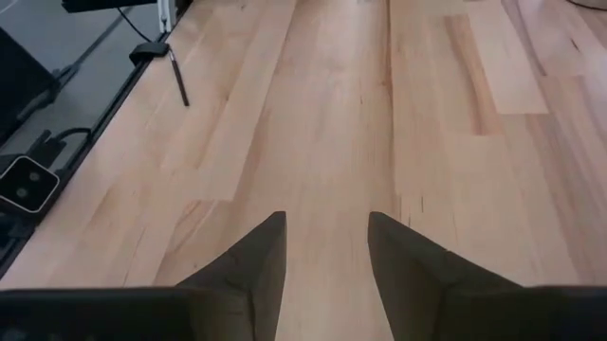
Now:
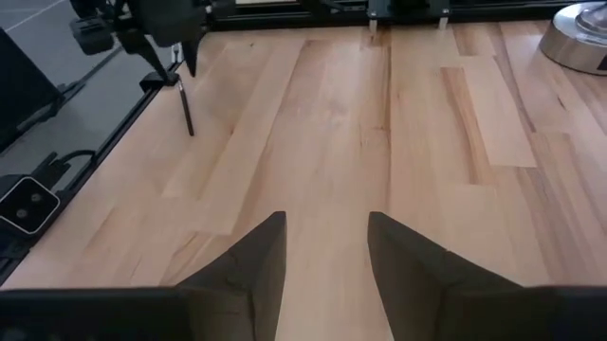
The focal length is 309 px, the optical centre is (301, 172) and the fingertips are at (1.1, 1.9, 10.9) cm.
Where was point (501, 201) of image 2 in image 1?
[510, 150]
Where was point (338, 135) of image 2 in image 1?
[337, 94]
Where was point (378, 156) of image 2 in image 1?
[380, 114]
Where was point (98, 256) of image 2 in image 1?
[102, 230]
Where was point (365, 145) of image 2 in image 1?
[366, 102]
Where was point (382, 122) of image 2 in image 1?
[383, 77]
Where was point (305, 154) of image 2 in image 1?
[304, 116]
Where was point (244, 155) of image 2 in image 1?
[241, 122]
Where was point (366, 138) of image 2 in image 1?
[366, 96]
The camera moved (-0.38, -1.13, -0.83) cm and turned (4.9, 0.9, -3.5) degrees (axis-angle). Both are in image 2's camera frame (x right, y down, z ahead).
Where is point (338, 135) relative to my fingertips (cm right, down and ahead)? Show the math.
Same point in image 1: (337, 94)
Lens distortion: small, but the shift is too small to rely on once the turn is undone
Depth by eye ≈ 34.6 cm
Right of the camera = (x − centre x) × depth ÷ focal length = (338 − 301) × 34.6 ÷ 309 = 4.1 cm
Down from the camera = (y − centre y) × depth ÷ focal length = (135 − 172) × 34.6 ÷ 309 = -4.1 cm
Offset = (right, down, depth) − fingertips = (4.1, -4.1, 34.6) − (1.1, 1.9, 10.9) = (3.0, -6.0, 23.7) cm
Would the fingertips close on that exact spot? no
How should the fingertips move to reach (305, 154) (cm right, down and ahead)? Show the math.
Same point in image 1: (304, 116)
Lens distortion: small
With the camera's turn undone = (304, 116) rotated by (-4.9, -0.9, 3.5) degrees = (302, 143)
Shift in y = 143 − 154 = -11 px
Pixels from centre = 143 − 172 = -29 px
Depth = (focal length × move down − pixels from centre × move ahead) ÷ shift = (309 × (-1.13) − (-29) × (-0.83)) ÷ (-11) = (-349.17 − 24.07) ÷ (-11) = -373.24 ÷ (-11) = 33.9 cm
Right of the camera = (x − centre x) × depth ÷ focal length = (305 − 301) × 33.9 ÷ 309 = 0.4 cm
Down from the camera = (y − centre y) × depth ÷ focal length = (154 − 172) × 33.9 ÷ 309 = -2.0 cm
Offset = (right, down, depth) − fingertips = (0.4, -2.0, 33.9) − (1.1, 1.9, 10.9) = (-0.7, -3.9, 23.0) cm
Would the fingertips close on that exact spot? no
